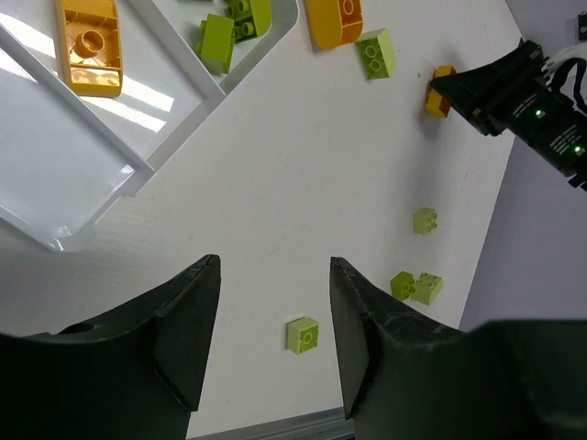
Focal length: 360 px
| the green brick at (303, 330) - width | 3.6 cm |
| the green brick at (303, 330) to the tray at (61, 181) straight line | 28.0 cm |
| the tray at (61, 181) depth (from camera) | 24.4 cm |
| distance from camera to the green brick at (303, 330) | 40.6 cm |
